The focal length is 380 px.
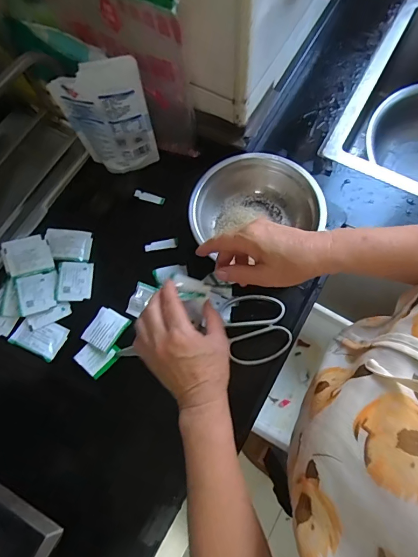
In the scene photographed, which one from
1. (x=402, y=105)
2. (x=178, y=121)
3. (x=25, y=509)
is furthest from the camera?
(x=402, y=105)

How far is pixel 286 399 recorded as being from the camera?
65.4 centimetres

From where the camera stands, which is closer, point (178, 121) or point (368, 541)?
point (368, 541)

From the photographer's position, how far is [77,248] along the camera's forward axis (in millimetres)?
569

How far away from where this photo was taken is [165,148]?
2.016 feet

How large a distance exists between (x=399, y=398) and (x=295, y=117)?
0.516 meters

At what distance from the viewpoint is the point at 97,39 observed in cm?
49.4

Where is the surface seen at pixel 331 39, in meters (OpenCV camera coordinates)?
(0.221, -0.431, 0.686)

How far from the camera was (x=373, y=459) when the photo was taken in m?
0.234

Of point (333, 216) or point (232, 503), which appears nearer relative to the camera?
point (232, 503)

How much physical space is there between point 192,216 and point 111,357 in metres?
0.220

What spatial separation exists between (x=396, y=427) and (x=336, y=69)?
2.092 feet

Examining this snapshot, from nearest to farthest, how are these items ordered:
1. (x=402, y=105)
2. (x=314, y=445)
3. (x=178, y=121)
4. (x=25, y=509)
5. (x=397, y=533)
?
(x=397, y=533) → (x=314, y=445) → (x=25, y=509) → (x=178, y=121) → (x=402, y=105)

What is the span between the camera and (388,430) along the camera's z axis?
24.3cm

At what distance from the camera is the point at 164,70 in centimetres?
48.3

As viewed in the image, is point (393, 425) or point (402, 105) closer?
point (393, 425)

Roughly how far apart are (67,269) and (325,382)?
396 millimetres

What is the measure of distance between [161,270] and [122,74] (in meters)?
0.250

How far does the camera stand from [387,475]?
0.221m

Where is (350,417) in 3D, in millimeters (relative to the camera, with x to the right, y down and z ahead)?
(101, 99, 268)

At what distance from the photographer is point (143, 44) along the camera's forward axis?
1.449 feet

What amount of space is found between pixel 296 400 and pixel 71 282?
418 millimetres

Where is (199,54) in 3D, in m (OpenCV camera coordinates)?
(-0.012, -0.280, 0.480)
